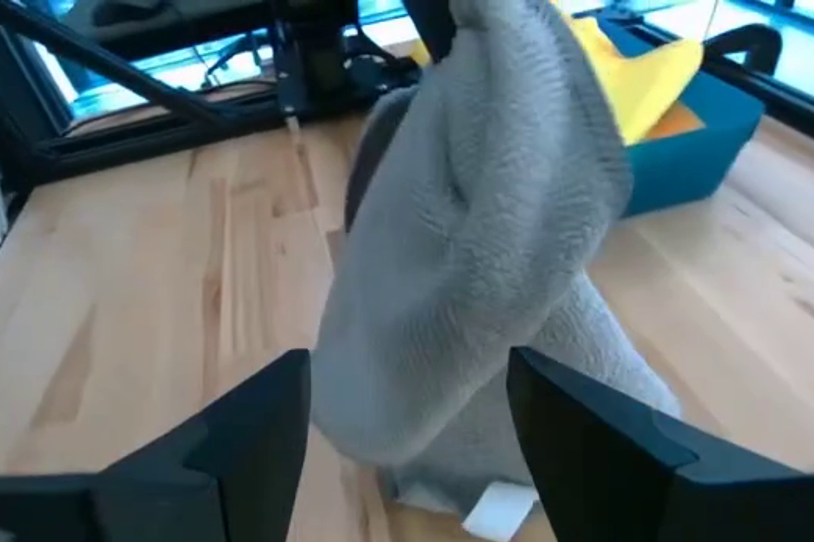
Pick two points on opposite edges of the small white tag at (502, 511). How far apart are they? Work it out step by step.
Actual size: about 2.0 cm
Opposite edges: (481, 497), (521, 524)
Size in pixels = sqrt((521 - 481)^2 + (524 - 497)^2) = 48 px
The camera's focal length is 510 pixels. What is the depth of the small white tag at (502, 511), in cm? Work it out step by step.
Depth = focal length * actual size / size in pixels = 510 * 2.0 / 48 = 21.2 cm
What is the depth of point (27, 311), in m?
0.404
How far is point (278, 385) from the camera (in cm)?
8.4
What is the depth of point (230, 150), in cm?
55.1
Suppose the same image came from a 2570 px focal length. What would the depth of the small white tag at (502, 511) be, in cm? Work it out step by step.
Depth = focal length * actual size / size in pixels = 2570 * 2.0 / 48 = 107.1 cm
